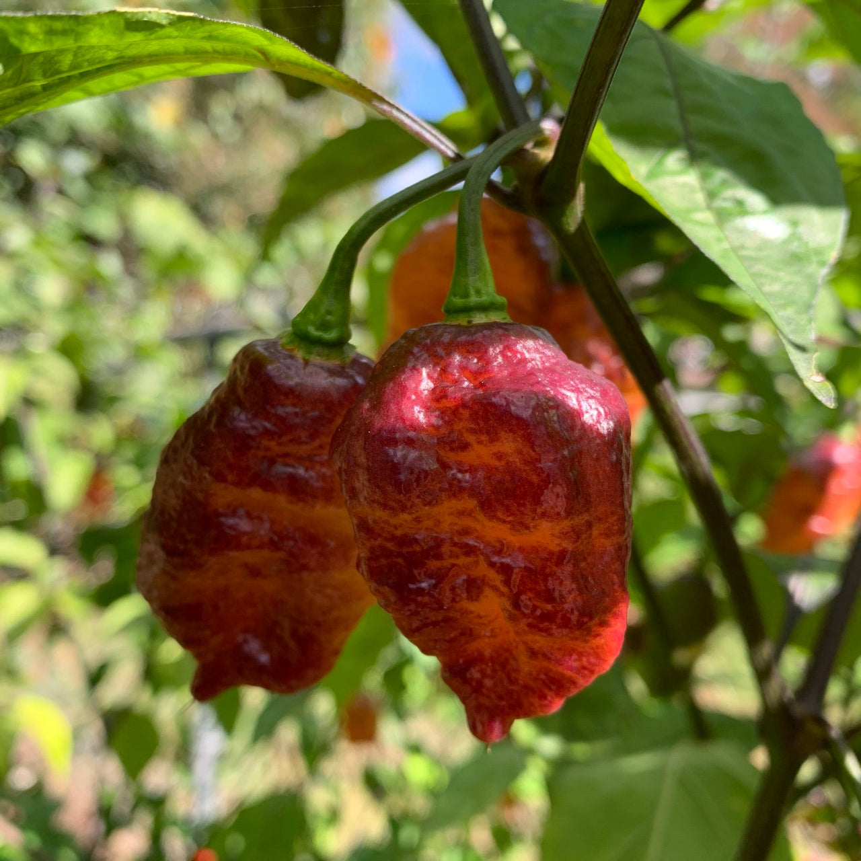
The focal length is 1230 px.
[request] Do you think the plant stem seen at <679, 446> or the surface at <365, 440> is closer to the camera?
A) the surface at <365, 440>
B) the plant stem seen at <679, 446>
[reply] A) the surface at <365, 440>
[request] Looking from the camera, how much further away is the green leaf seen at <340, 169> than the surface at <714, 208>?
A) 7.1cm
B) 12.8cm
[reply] A) 7.1cm
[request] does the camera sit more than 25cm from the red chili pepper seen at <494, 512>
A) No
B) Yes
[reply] A) No
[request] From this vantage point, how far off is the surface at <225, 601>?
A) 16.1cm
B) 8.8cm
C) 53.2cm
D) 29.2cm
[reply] A) 16.1cm
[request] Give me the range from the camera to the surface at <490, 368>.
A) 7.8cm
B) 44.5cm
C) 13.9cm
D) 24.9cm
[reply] C) 13.9cm
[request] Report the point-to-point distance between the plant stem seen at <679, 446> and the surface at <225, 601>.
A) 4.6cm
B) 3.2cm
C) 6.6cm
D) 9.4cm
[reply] C) 6.6cm
